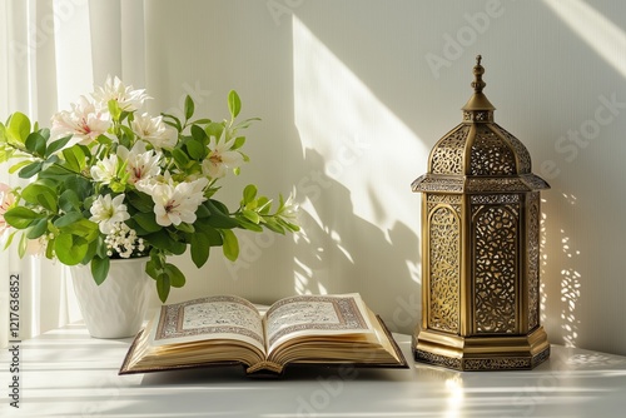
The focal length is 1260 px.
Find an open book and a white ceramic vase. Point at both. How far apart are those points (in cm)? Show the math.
Open book: pixel (262, 334), depth ≈ 160.7 cm
White ceramic vase: pixel (113, 298), depth ≈ 171.9 cm
Gap across the image ≈ 21.1 cm
Depth gap = 171.9 − 160.7 = 11.2 cm
Straight-line distance = √(gap across the image² + depth gap²) = √(21.1² + 11.2²) = 23.9 cm
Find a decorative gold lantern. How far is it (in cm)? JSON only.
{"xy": [480, 248], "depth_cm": 154.1}
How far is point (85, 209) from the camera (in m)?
1.644
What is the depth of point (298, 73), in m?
1.876
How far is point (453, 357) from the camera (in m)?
1.554
